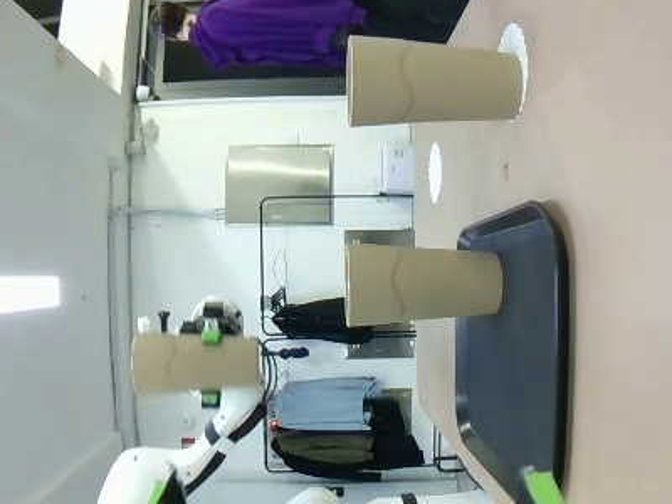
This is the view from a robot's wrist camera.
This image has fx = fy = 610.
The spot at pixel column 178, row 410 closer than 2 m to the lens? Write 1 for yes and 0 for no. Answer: 0
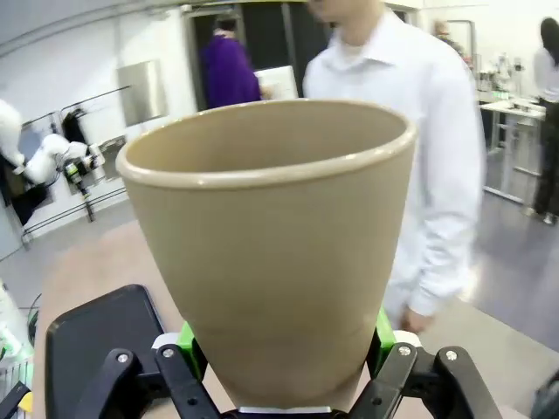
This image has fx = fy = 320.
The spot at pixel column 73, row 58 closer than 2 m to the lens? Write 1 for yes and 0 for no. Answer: 0
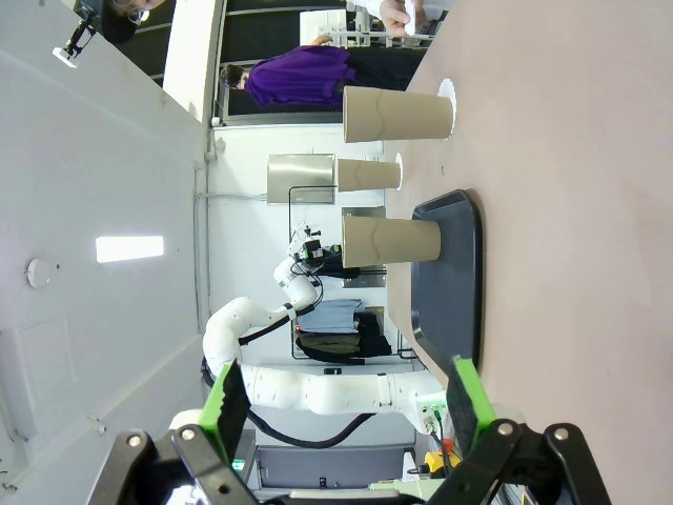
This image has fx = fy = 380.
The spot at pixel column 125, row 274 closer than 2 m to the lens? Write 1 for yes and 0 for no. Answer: 0
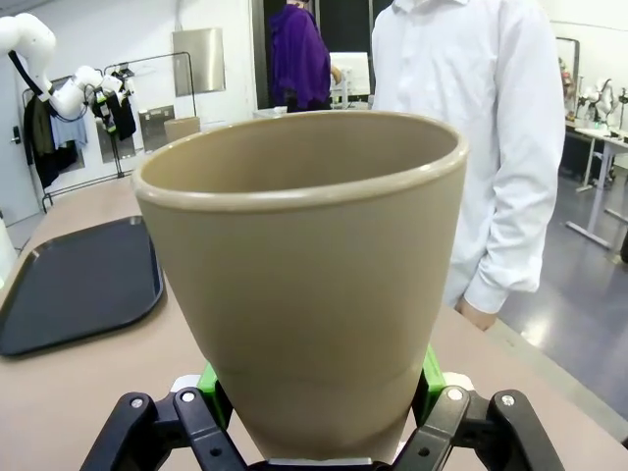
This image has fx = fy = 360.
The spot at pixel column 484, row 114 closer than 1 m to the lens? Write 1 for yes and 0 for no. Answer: 1
